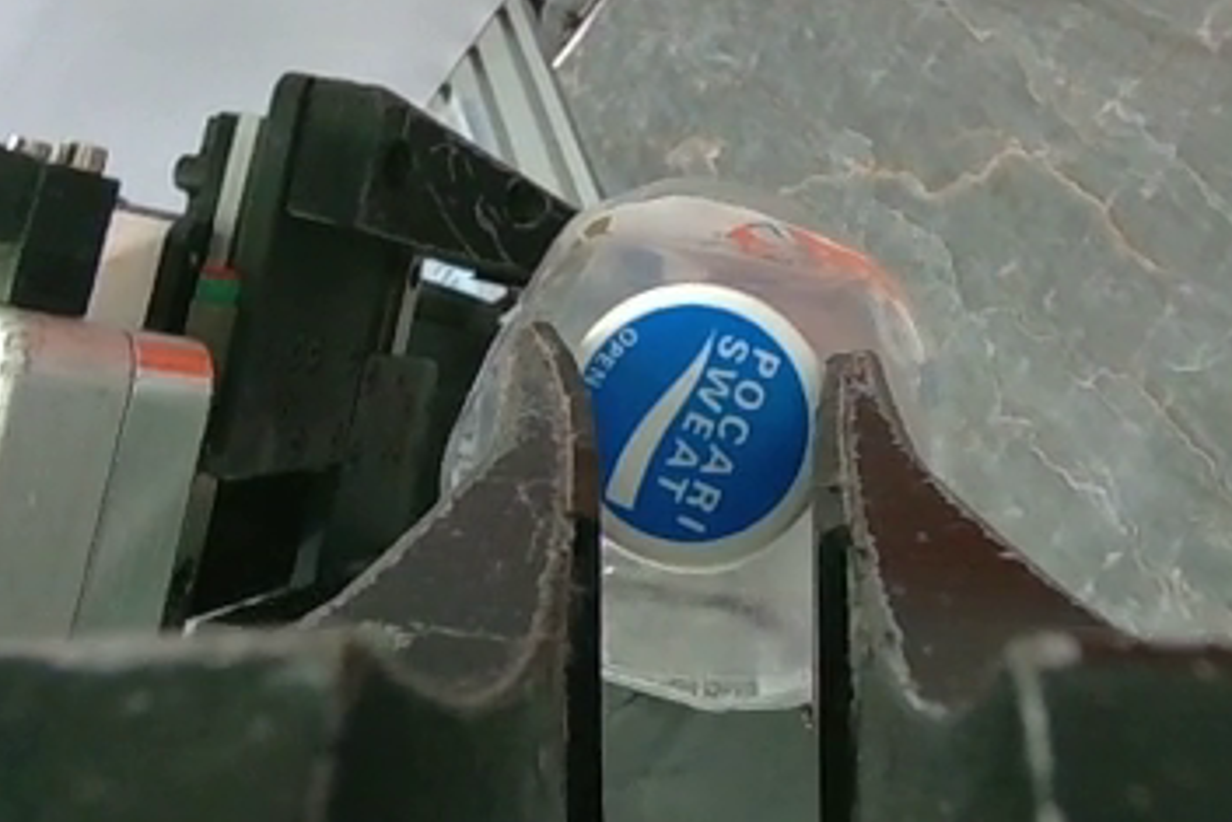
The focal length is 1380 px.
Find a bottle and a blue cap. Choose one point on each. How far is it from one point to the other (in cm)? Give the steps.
Bottle: pixel (694, 299), depth ≈ 14.7 cm
Blue cap: pixel (701, 383), depth ≈ 14.4 cm
Difference in the image plane ≈ 0.9 cm
Depth difference = 14.7 − 14.4 = 0.3 cm
Distance = √(difference in the image plane² + depth difference²) = √(0.9² + 0.3²) = 0.9 cm
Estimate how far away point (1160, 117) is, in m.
0.432
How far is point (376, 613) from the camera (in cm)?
8.1
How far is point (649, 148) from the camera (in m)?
0.635
